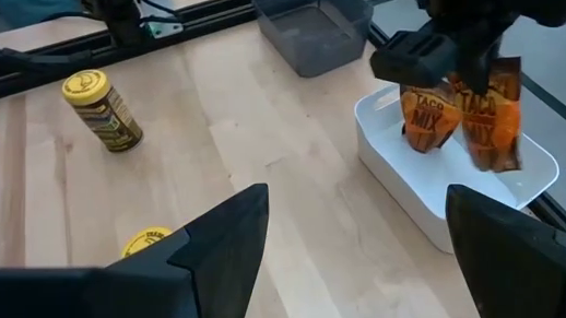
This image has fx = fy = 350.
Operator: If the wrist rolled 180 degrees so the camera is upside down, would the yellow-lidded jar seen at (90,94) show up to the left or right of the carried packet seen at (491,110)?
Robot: right
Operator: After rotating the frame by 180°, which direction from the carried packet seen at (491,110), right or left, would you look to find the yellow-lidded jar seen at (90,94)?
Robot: right
